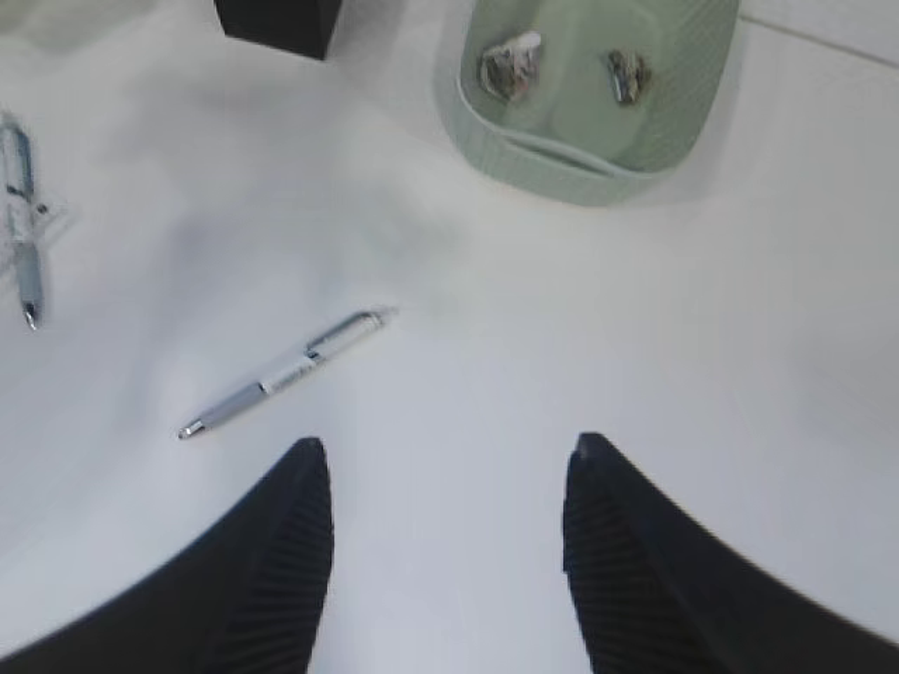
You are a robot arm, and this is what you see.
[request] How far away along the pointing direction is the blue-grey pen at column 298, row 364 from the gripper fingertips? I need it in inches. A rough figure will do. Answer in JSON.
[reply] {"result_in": 11}
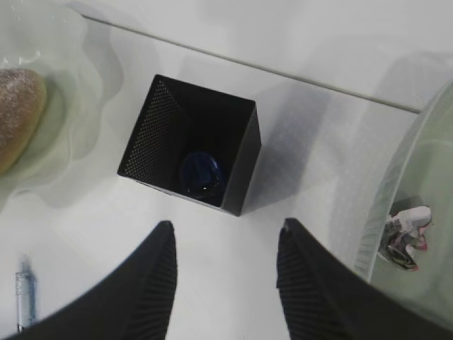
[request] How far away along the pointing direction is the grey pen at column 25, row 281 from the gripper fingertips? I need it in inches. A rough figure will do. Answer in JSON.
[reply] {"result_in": 6}
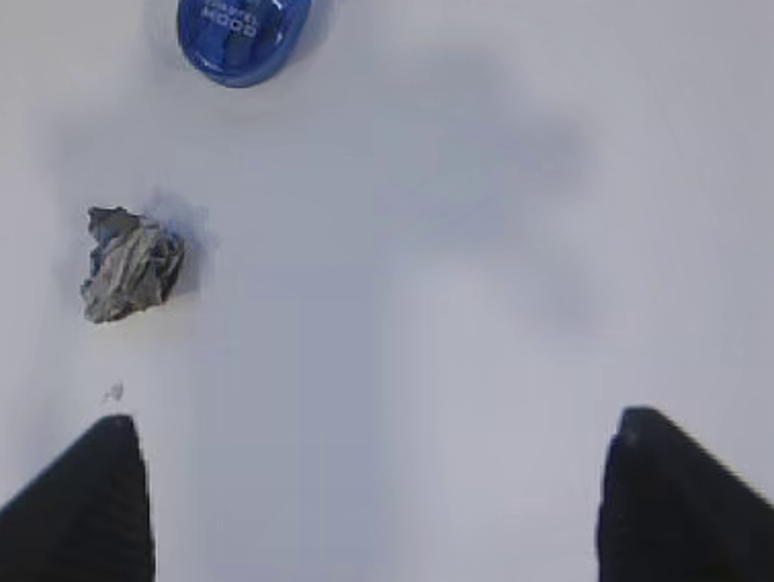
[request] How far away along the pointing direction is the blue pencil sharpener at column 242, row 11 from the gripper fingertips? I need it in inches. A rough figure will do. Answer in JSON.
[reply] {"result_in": 8}
